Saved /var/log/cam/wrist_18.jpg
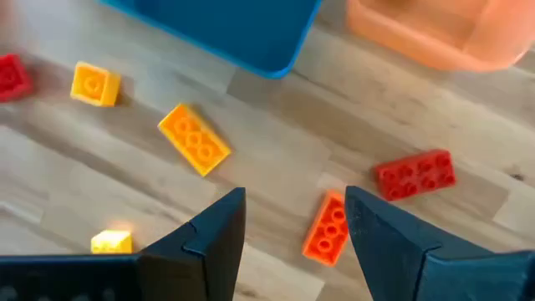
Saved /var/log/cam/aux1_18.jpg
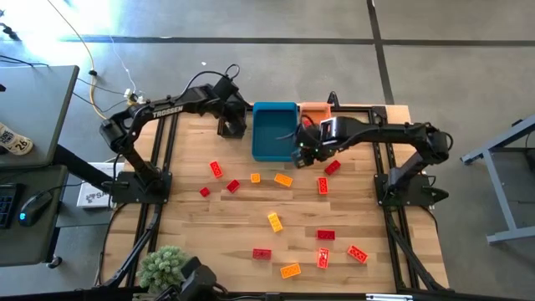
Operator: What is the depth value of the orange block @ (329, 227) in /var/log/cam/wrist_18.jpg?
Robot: 25.5cm
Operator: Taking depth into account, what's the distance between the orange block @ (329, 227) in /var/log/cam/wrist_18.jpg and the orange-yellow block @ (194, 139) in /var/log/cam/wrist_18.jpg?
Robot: 15.2cm
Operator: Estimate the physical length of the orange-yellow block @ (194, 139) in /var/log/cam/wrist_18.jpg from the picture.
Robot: 6.6cm
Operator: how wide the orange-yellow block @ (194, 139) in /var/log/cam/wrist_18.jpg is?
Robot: 3.9cm
